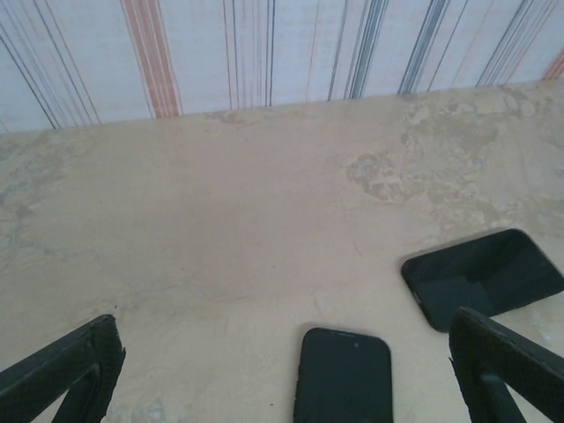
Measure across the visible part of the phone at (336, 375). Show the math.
Physical span ≈ 7.6 cm
Endpoints: (299, 375), (390, 375)
Span in the image = 390 − 299 = 91 px
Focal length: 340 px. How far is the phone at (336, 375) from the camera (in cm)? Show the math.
Depth = focal length × physical span ÷ span in the image = 340 × 7.6 ÷ 91 = 28.4 cm
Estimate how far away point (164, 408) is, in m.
0.260
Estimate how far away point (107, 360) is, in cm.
8.7
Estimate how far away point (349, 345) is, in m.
0.291
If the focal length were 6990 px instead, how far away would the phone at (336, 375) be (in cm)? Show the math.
Depth = focal length × physical span ÷ span in the image = 6990 × 7.6 ÷ 91 = 583.8 cm
